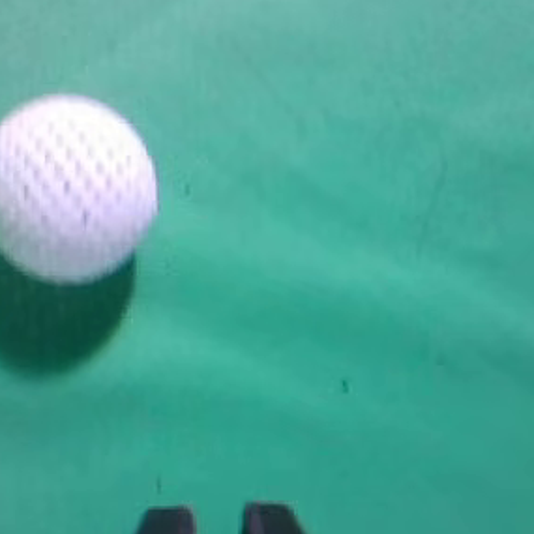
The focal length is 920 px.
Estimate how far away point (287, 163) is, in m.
0.235
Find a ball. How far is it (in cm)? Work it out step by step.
Location: (68, 182)
Edges: (68, 96), (68, 281)
Span in the image = 281 - 96 = 185 px
True span ≈ 4.0 cm
Distance = focal length × true span / span in the image = 920 × 4.0 / 185 = 19.9 cm
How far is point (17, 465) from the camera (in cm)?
22.1
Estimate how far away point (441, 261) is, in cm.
23.8
